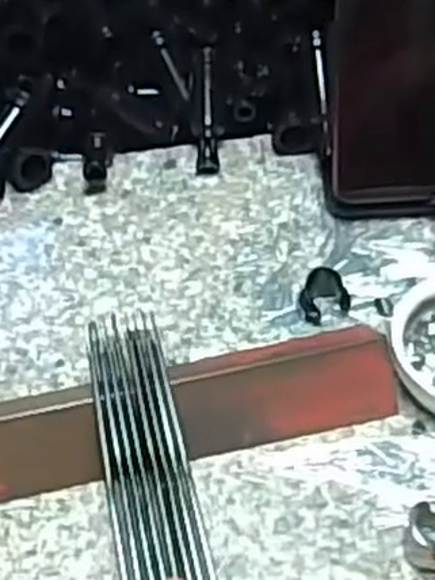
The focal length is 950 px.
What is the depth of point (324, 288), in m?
0.438
